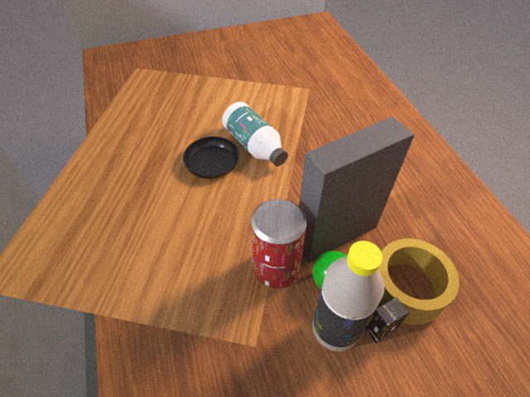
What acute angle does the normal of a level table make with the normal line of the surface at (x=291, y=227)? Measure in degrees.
0°.
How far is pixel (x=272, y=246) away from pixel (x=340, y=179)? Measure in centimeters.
10.9 centimeters.
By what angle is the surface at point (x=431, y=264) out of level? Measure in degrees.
90°.
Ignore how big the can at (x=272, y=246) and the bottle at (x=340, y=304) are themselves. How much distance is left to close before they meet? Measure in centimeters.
5.0 centimeters.
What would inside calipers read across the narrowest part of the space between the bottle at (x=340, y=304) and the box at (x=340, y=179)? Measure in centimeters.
6.7 centimeters.
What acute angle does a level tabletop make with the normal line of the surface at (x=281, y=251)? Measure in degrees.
0°.
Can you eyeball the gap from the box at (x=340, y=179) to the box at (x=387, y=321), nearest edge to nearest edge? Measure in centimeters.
11.4 centimeters.
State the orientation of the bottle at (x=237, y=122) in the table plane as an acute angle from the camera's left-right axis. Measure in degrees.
54°.
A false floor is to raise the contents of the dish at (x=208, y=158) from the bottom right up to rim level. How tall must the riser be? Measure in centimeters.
1.6 centimeters.
